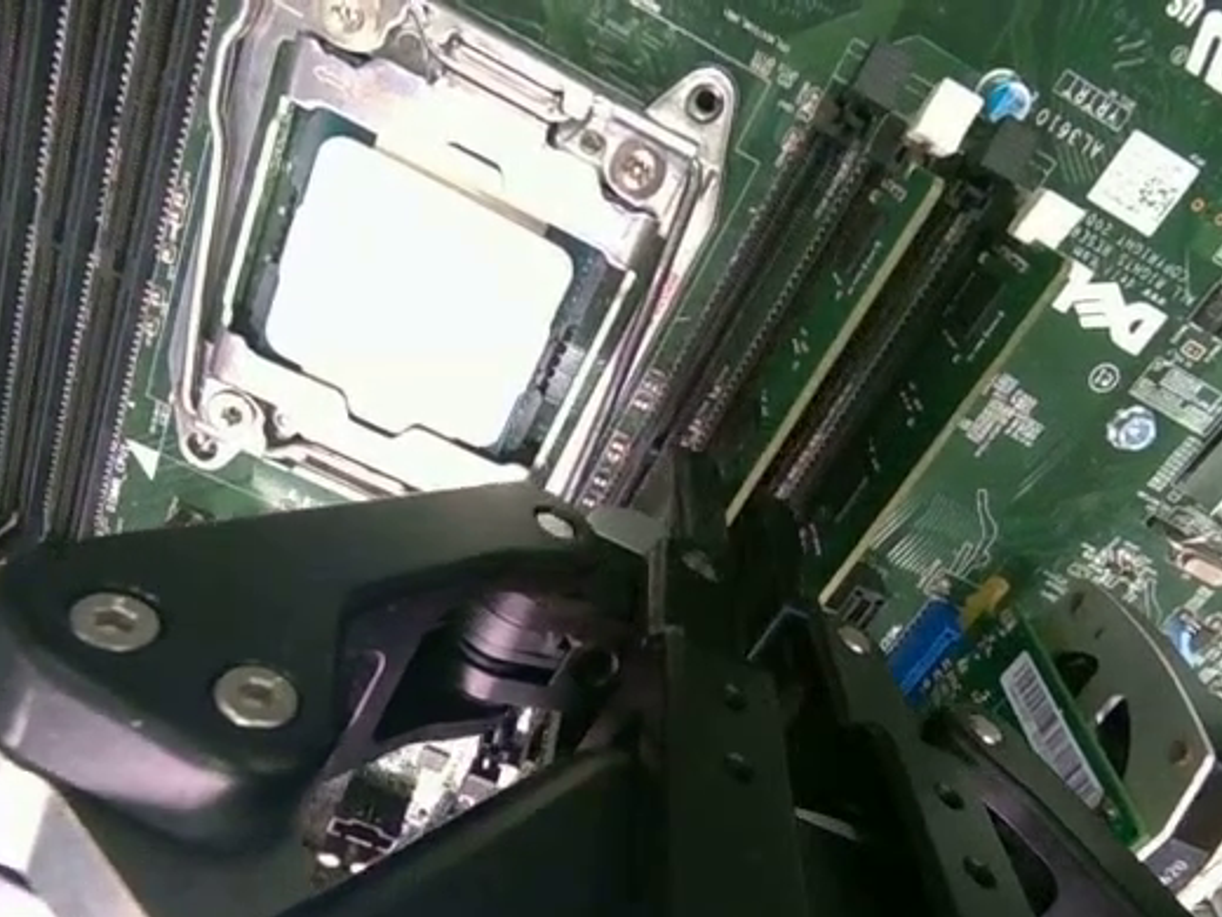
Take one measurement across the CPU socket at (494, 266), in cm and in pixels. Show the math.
True span ≈ 7.8 cm
Opposite edges: (202, 223), (677, 294)
Span in the image = √((677 − 202)² + (294 − 223)²) = 480 px
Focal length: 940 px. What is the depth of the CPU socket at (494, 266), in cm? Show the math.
Depth = focal length × true span / span in the image = 940 × 7.8 / 480 = 15.3 cm
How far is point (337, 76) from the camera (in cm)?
13.7
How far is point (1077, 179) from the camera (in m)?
0.145
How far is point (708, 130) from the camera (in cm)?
14.2
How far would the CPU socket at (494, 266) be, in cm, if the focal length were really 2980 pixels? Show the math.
Depth = focal length × true span / span in the image = 2980 × 7.8 / 480 = 48.4 cm
